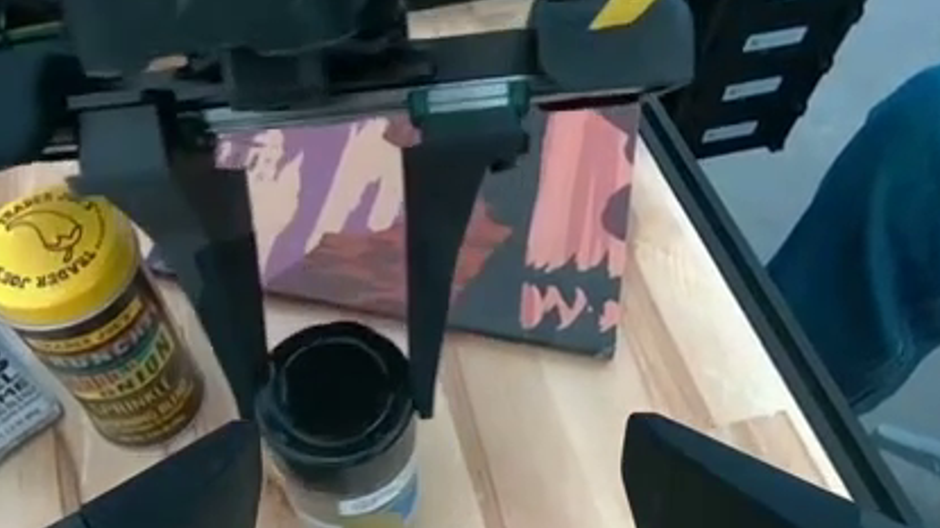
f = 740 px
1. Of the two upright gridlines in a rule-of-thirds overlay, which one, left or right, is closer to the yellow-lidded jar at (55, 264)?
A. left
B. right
A
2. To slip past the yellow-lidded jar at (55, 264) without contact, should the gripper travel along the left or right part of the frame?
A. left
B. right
B
